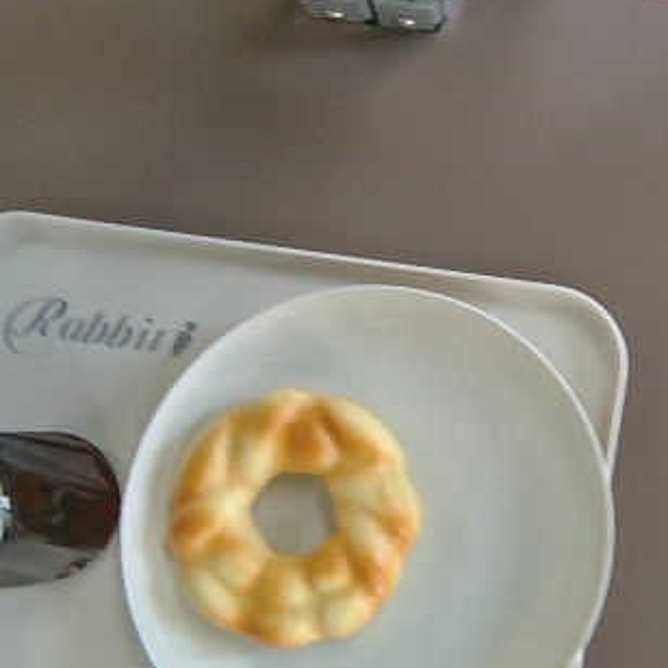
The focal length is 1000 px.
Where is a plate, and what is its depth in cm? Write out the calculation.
Pixel: (484, 625)
Endpoints: (129, 483), (605, 581)
Span in pixels = √((605 − 129)² + (581 − 483)²) = 486 px
Real span ≈ 20.1 cm
Depth = focal length × real span ÷ span in pixels = 1000 × 20.1 ÷ 486 = 41.4 cm
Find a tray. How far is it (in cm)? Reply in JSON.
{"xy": [61, 315], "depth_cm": 45.2}
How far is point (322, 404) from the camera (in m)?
0.414
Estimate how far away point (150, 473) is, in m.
0.422
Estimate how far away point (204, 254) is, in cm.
44.8
